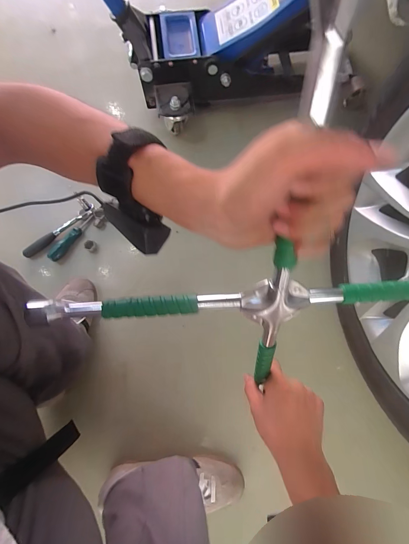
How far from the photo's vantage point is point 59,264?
0.646 metres

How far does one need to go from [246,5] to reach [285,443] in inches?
32.74

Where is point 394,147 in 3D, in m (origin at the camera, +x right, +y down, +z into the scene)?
(0.291, -0.192, 0.416)

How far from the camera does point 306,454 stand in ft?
0.979

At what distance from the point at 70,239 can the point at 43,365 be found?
0.322 meters

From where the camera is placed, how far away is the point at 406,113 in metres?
0.375

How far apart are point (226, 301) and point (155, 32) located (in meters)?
0.745

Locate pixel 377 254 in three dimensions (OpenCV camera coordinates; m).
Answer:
(0.308, -0.032, 0.481)

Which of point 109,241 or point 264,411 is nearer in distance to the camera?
point 264,411

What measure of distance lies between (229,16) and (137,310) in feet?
2.298

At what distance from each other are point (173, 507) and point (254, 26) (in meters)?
0.906

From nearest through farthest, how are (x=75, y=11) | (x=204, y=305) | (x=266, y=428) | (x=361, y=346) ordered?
1. (x=204, y=305)
2. (x=266, y=428)
3. (x=361, y=346)
4. (x=75, y=11)

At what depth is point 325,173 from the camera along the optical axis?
0.151m

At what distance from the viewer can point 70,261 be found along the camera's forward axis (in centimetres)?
65.3

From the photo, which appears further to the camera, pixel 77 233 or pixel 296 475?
pixel 77 233

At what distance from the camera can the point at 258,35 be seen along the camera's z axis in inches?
23.26

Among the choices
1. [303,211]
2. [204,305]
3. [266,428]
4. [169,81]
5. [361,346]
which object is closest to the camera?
[303,211]

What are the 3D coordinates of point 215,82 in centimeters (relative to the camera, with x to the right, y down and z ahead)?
(2.6, -46.6, 66.4)

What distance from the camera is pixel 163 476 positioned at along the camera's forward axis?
46.4cm

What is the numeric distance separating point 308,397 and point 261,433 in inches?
2.83

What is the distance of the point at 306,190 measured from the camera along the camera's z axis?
0.530ft

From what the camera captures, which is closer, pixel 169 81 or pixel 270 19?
pixel 270 19

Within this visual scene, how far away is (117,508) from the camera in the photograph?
0.422m
